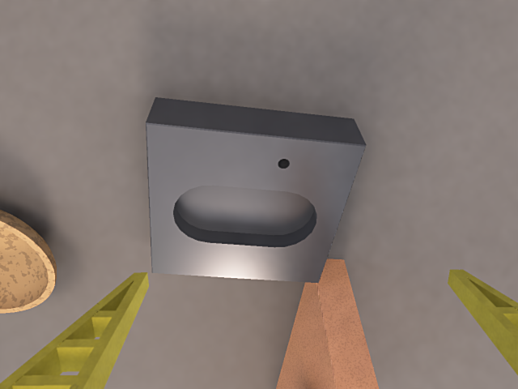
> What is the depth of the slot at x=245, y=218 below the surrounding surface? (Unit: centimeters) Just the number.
1
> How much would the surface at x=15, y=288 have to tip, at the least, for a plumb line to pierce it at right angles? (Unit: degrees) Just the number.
43
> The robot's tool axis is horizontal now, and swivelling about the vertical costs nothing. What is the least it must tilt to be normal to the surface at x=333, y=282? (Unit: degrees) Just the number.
0
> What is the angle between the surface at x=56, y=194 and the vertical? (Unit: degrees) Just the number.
90
